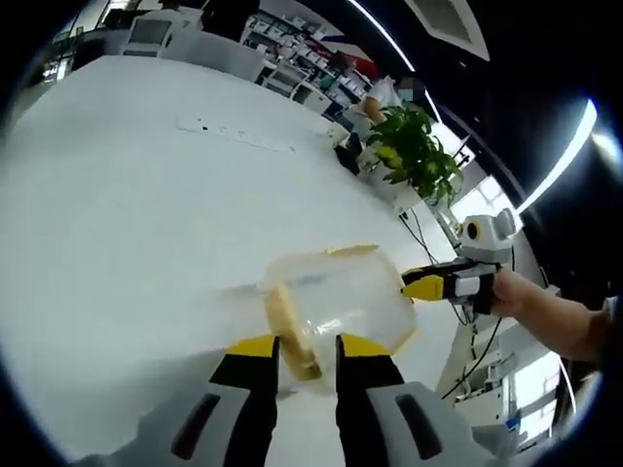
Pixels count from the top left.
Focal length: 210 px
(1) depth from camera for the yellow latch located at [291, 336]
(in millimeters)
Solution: Roughly 115 millimeters.
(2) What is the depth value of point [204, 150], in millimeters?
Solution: 264 millimeters or so.
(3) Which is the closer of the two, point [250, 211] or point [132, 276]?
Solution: Point [132, 276].
